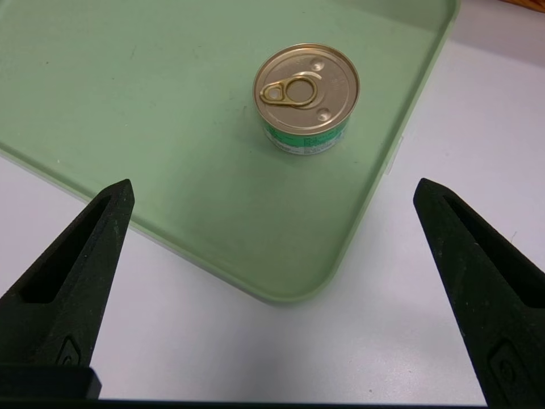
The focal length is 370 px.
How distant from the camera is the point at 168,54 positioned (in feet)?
0.961

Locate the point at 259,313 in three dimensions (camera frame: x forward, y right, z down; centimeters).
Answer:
(23.5, -0.9, 7.0)

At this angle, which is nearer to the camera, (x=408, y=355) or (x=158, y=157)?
(x=408, y=355)

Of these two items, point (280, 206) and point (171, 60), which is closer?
point (280, 206)

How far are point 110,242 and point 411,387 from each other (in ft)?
0.647

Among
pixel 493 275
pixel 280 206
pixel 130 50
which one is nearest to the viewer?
pixel 493 275

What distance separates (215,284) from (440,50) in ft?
0.760

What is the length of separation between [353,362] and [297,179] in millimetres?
120

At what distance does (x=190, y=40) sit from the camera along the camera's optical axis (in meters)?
0.295

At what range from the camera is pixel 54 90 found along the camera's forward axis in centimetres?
29.4

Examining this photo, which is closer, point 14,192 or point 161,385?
point 161,385

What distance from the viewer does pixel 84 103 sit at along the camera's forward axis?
0.943 ft

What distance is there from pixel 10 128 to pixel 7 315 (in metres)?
0.291

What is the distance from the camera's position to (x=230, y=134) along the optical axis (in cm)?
26.9

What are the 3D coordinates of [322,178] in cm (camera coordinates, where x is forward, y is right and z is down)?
(25.5, 3.3, -1.8)

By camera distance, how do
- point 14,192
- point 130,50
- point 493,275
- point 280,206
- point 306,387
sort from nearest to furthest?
1. point 493,275
2. point 306,387
3. point 280,206
4. point 14,192
5. point 130,50

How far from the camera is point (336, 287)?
0.236m

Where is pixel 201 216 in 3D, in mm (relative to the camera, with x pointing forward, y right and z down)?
(254, -50, 8)

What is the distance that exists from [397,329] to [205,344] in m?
0.119

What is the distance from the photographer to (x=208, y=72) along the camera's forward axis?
0.936ft

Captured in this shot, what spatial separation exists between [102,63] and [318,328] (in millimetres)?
267

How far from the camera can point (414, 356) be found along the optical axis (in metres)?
0.222

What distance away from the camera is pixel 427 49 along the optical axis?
276 millimetres
